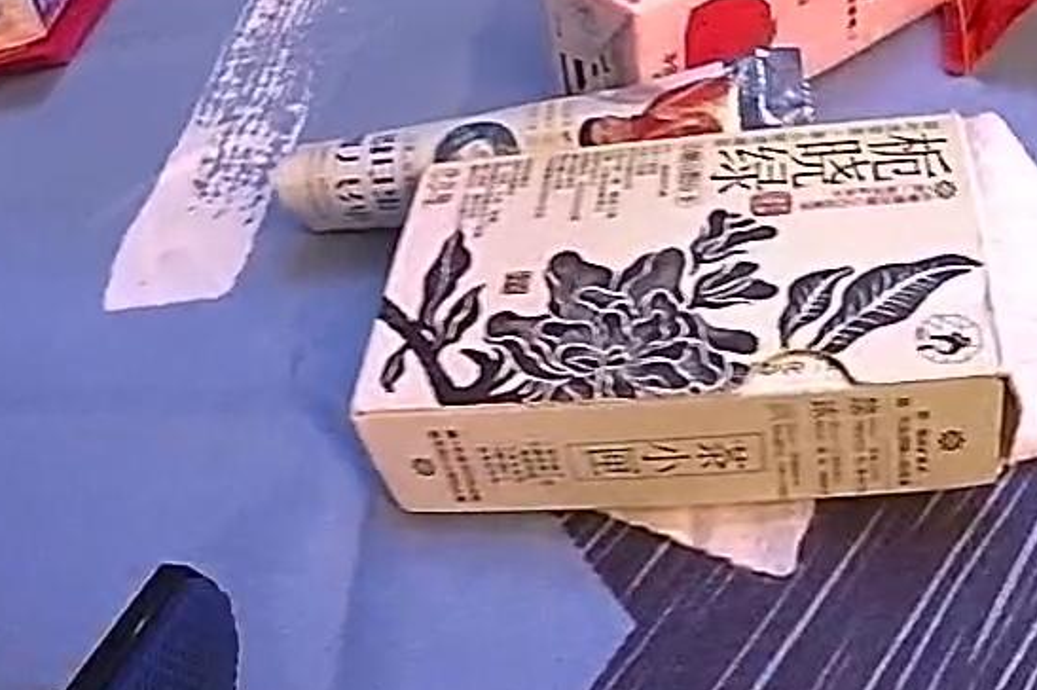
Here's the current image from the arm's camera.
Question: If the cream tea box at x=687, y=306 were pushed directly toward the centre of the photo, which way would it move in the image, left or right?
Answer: left

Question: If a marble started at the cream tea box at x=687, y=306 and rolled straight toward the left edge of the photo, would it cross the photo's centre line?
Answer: yes

